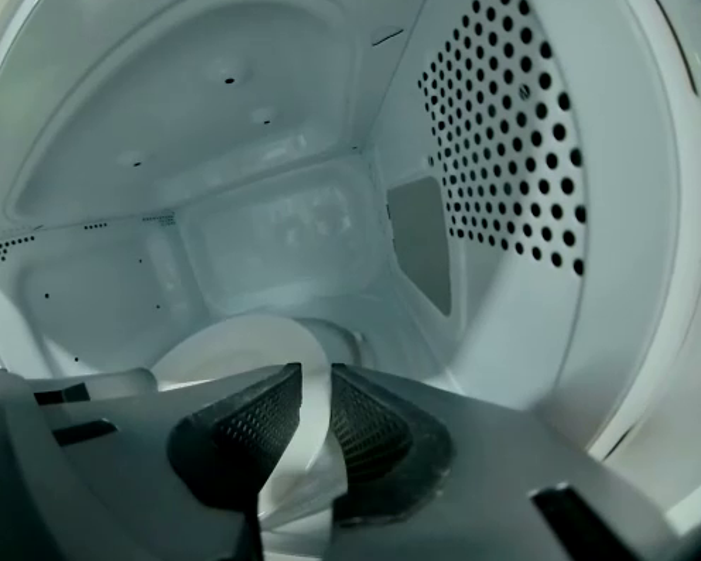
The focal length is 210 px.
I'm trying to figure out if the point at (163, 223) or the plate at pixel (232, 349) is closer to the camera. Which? The plate at pixel (232, 349).
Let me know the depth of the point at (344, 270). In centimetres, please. 28.3 cm.
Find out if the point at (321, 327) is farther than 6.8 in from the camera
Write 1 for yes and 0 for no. 1
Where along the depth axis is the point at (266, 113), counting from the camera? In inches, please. 4.7 in.
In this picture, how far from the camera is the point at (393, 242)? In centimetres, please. 19.7 cm.
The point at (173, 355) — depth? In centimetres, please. 13.4 cm.
